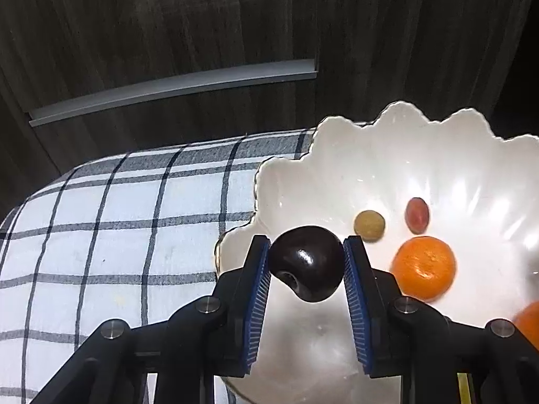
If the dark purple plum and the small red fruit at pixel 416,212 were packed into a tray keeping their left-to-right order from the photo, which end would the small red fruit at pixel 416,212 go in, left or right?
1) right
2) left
1) right
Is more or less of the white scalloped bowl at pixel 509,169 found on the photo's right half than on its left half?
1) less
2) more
2) more
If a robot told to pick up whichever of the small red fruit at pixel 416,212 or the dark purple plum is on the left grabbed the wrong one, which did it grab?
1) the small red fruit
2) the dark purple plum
1) the small red fruit
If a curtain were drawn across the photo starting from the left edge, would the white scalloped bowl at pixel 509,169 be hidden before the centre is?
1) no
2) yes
1) no
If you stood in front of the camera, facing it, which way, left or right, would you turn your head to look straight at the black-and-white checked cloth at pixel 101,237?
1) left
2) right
2) right
